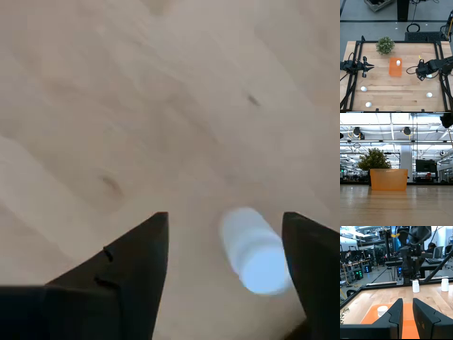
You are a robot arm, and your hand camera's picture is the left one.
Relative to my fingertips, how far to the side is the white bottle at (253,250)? My estimate is 2.7 cm to the right.
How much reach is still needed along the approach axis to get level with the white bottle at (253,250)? 6.7 cm ahead.
